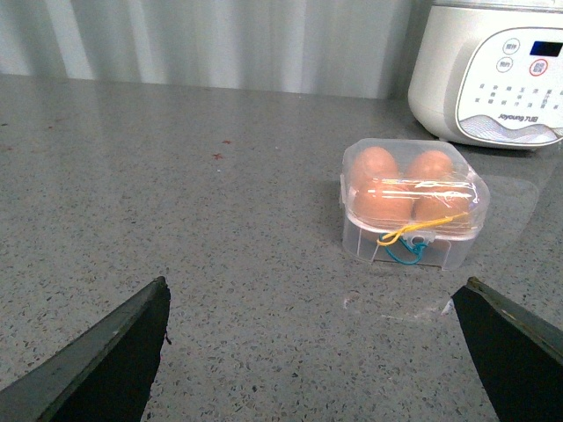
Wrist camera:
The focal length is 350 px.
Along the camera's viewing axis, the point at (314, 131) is 0.512 m out.
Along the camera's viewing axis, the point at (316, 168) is 0.404 m out.
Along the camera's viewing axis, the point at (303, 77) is 0.698 m out.
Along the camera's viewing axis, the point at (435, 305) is 0.232 m out.
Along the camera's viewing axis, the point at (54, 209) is 0.306 m out.
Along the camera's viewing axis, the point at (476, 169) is 0.427 m out.
